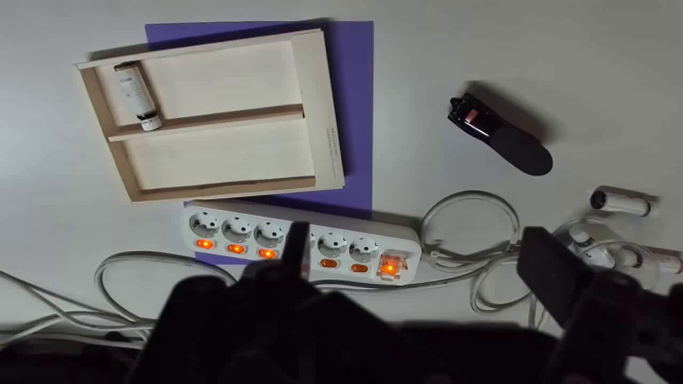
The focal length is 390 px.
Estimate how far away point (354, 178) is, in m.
0.509
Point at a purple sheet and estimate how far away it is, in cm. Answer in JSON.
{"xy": [357, 106], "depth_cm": 46.6}
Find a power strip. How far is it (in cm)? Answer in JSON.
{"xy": [347, 255], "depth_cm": 51.8}
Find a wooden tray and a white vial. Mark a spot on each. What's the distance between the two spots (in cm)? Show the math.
Wooden tray: pixel (320, 106), depth ≈ 45.3 cm
White vial: pixel (135, 94), depth ≈ 44.1 cm
Difference across the image ≈ 20.8 cm
Depth difference = 45.3 - 44.1 = 1.2 cm
Distance = √(difference across the image² + depth difference²) = √(20.8² + 1.2²) = 20.8 cm
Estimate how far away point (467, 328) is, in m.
0.594
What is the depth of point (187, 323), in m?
0.092
